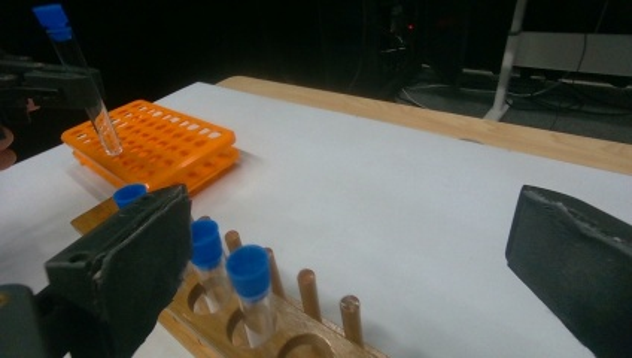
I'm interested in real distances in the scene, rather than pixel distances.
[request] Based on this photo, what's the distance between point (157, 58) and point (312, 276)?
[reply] 129.2 centimetres
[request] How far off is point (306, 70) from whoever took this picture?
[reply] 175.5 centimetres
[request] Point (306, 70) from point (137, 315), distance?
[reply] 179.7 centimetres
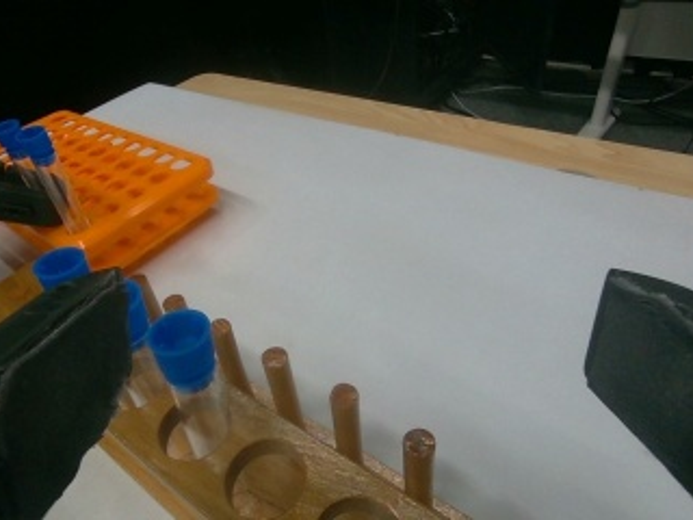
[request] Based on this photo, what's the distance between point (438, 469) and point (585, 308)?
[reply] 12.9 centimetres
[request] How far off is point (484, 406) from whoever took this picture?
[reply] 23.5 centimetres
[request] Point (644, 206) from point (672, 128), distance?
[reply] 158.1 centimetres
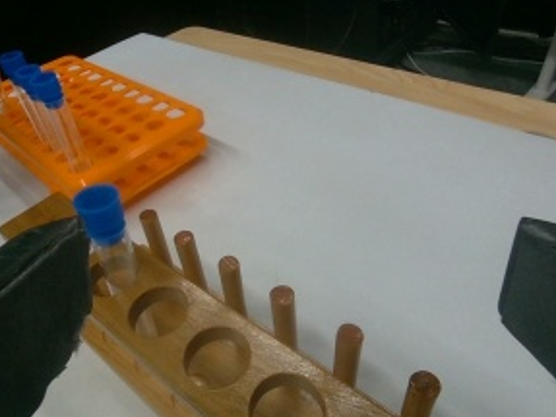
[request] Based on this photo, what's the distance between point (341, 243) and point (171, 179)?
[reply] 15.9 centimetres
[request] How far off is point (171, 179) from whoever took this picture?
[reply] 35.7 centimetres
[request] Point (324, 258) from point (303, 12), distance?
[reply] 151.3 centimetres
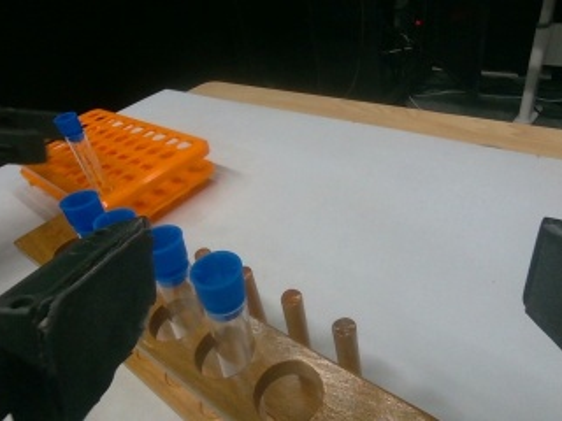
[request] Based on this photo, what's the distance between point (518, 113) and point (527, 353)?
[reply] 163.7 centimetres
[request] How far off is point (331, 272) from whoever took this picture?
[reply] 27.8 centimetres
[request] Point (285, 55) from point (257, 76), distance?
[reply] 18.4 centimetres
